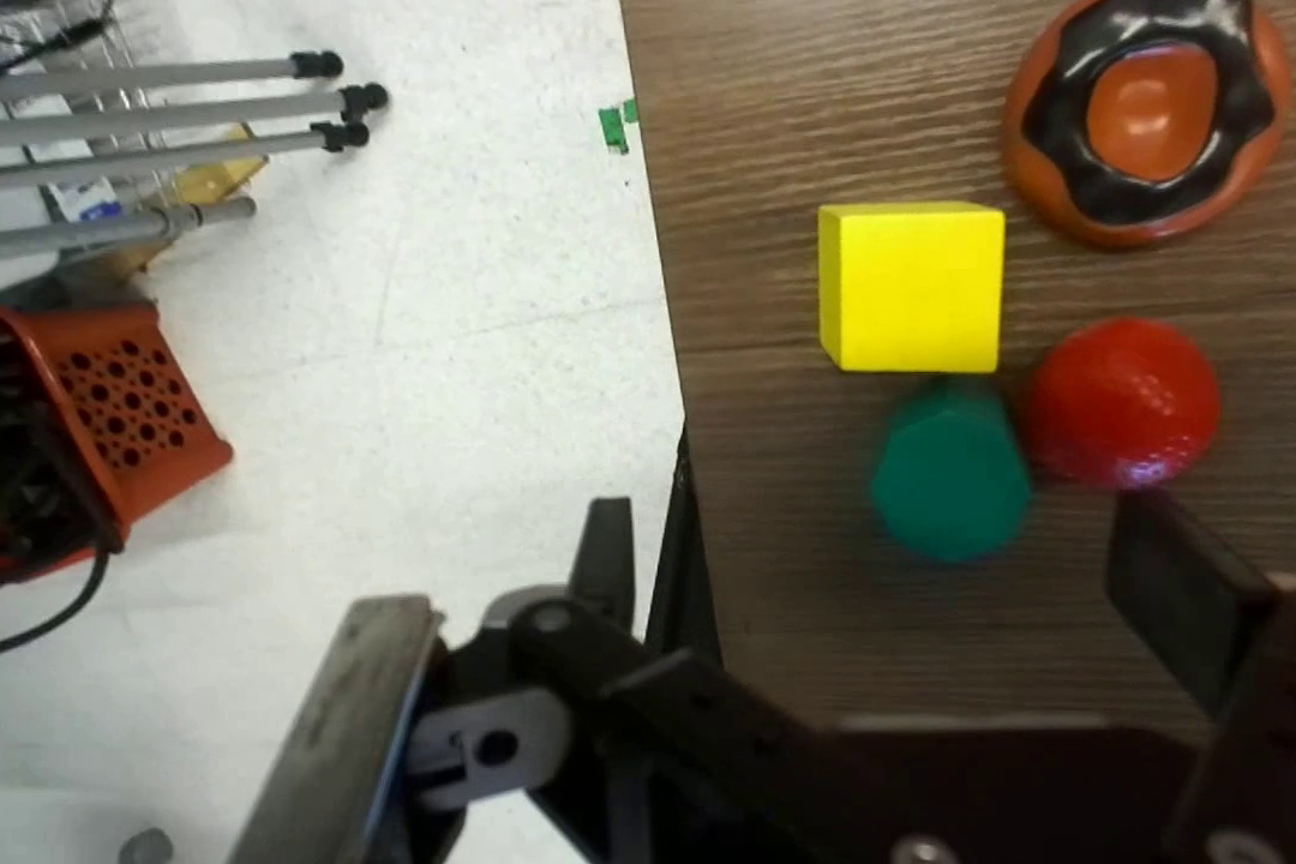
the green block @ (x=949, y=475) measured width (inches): 1.5
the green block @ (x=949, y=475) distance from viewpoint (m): 0.219
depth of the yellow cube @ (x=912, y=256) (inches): 8.5
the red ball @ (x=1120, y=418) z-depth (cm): 20.9
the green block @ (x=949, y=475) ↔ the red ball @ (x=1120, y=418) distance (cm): 4.2
